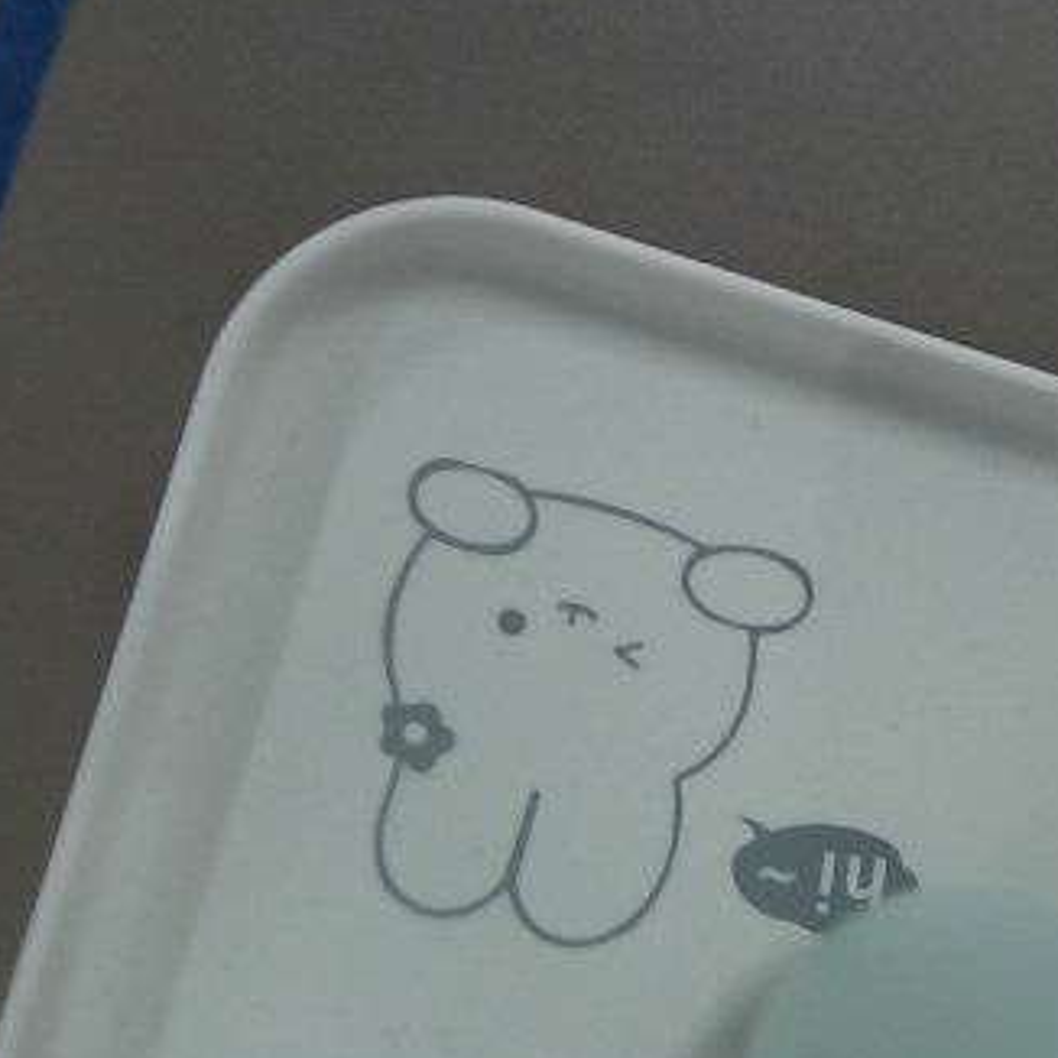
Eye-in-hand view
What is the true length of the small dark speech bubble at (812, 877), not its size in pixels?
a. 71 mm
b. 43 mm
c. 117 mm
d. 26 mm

d.

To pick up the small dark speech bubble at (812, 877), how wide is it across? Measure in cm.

1.5 cm

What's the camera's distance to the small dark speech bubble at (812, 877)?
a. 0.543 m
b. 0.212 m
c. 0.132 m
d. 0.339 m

b.

